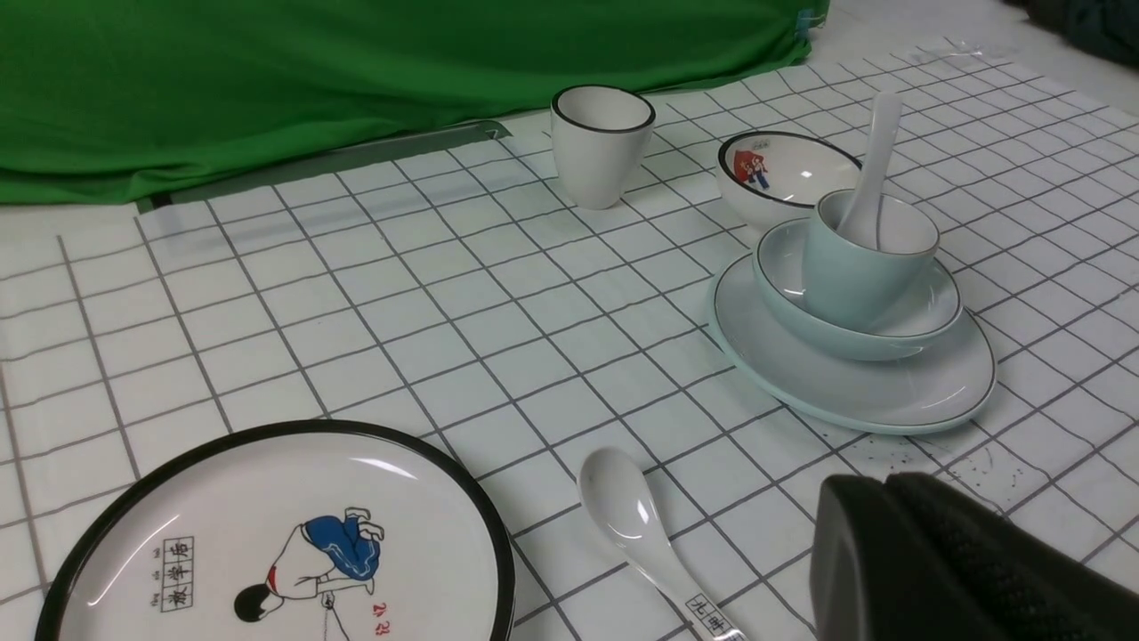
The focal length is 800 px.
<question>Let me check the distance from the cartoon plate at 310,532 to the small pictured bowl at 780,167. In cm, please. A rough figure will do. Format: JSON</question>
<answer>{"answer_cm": 46}</answer>
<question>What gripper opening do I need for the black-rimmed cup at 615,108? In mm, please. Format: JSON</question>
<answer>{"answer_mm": 68}</answer>
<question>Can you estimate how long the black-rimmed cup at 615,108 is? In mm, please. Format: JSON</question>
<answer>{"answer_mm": 99}</answer>
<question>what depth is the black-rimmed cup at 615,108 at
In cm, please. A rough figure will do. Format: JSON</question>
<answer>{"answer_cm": 63}</answer>
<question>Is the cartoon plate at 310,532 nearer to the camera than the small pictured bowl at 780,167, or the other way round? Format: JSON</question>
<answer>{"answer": "cartoon plate"}</answer>
